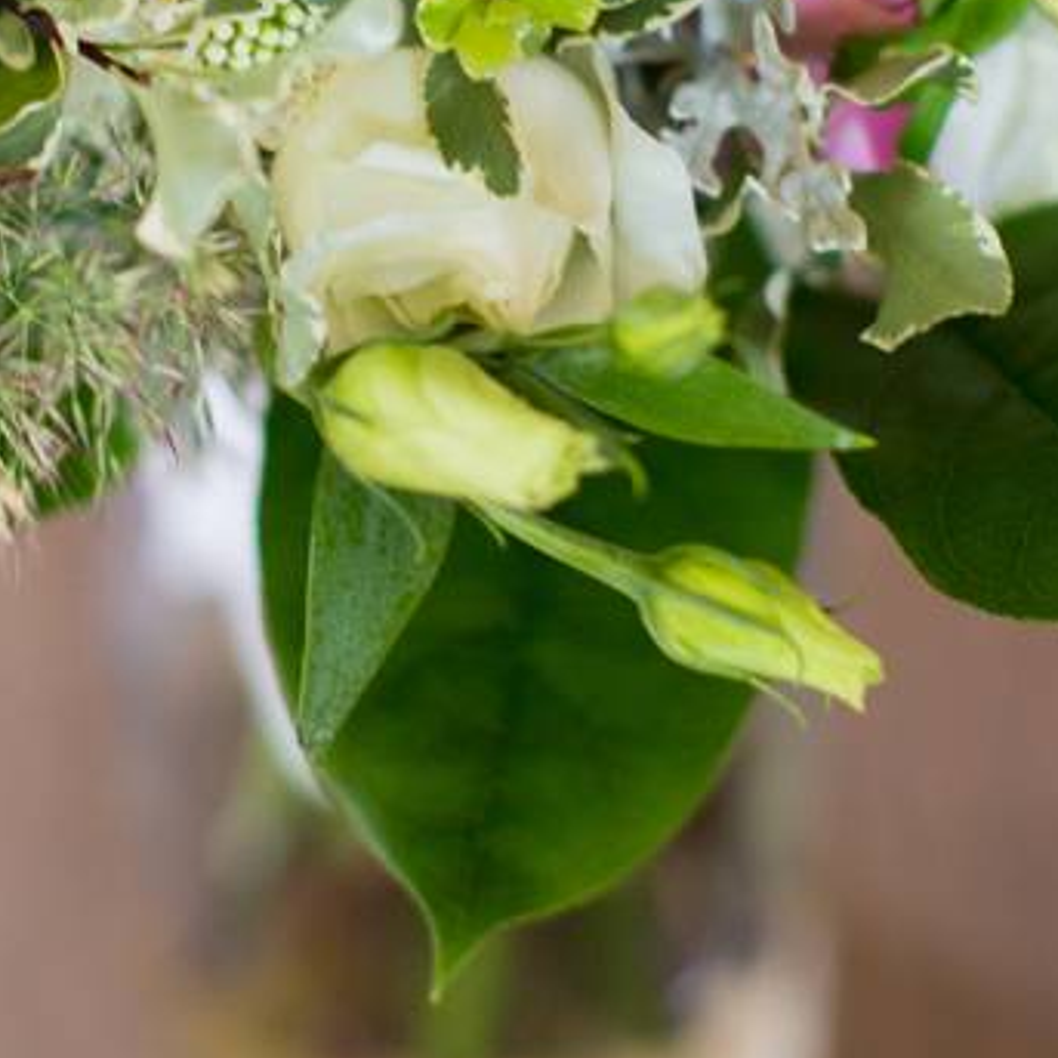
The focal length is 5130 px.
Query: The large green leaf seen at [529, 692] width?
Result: ~2.1 in
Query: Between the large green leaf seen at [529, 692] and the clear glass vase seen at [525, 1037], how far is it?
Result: ~8.9 in
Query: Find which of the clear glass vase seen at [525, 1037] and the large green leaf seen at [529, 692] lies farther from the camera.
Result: the clear glass vase
